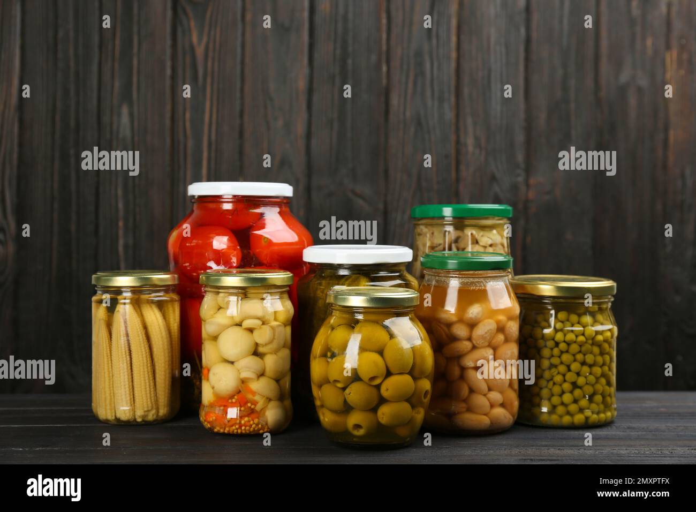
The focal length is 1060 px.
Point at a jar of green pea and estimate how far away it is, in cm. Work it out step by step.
Location: (568, 350)
Endpoints: (562, 275), (572, 426)
Span in pixels = sqrt((572 - 562)^2 + (426 - 275)^2) = 151 px
Actual span ≈ 11.8 cm
Distance = focal length * actual span / span in pixels = 1060 * 11.8 / 151 = 82.8 cm
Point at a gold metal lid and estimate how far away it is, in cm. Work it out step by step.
Location: (563, 285)
Endpoints: (510, 282), (614, 287)
Span in pixels = sqrt((614 - 510)^2 + (287 - 282)^2) = 104 px
Actual span ≈ 8.2 cm
Distance = focal length * actual span / span in pixels = 1060 * 8.2 / 104 = 83.6 cm
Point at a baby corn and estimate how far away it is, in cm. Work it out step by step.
Location: (159, 354)
Endpoints: (145, 299), (166, 416)
Span in pixels = sqrt((166 - 145)^2 + (416 - 299)^2) = 119 px
Actual span ≈ 9.3 cm
Distance = focal length * actual span / span in pixels = 1060 * 9.3 / 119 = 82.8 cm
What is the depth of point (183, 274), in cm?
86.3
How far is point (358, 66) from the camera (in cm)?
101.3
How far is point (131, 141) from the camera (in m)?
1.009
